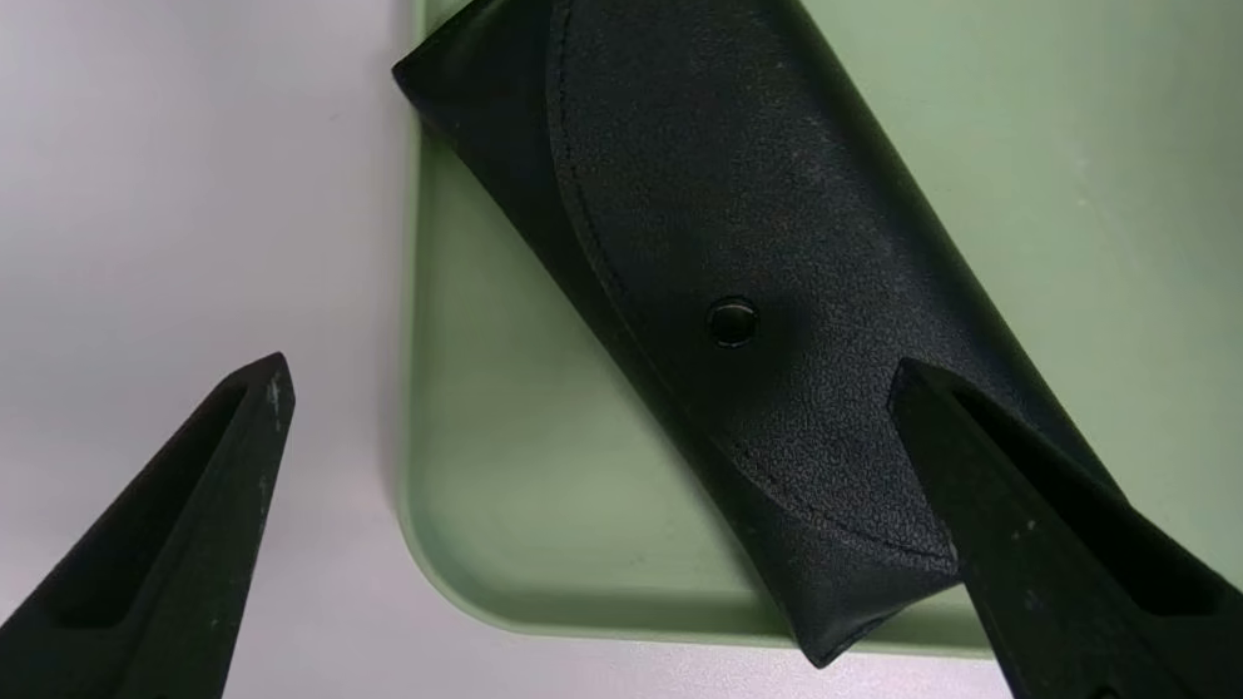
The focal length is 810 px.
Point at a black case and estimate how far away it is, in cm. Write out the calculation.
Pixel: (633, 90)
Edge pixels: (615, 359), (903, 167)
Apparent size = √((903 − 615)² + (359 − 167)²) = 346 px
True size ≈ 6.6 cm
Depth = focal length × true size / apparent size = 810 × 6.6 / 346 = 15.5 cm
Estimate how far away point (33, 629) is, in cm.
7.2
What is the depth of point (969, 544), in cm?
10.0
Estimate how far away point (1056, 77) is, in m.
0.184
